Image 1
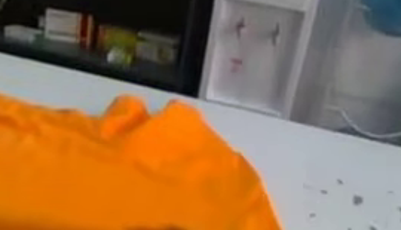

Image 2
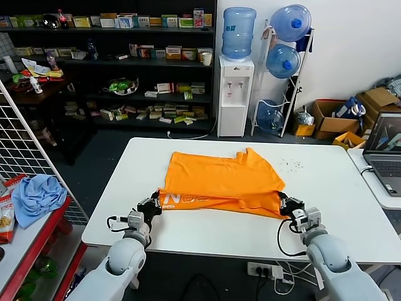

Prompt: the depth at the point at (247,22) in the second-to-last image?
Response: 149.5 centimetres.

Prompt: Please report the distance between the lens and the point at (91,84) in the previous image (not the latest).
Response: 59.0 centimetres.

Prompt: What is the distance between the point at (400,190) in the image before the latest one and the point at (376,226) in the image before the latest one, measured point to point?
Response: 7.8 centimetres.

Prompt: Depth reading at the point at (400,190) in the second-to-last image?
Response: 46.7 centimetres.

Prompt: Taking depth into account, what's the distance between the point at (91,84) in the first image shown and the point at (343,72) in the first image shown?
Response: 144.5 centimetres.

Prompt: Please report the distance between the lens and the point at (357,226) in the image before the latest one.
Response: 40.0 centimetres.

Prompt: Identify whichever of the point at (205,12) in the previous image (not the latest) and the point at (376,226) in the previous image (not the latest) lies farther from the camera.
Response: The point at (205,12) in the previous image (not the latest).

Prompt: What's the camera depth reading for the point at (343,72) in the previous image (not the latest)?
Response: 186.5 centimetres.

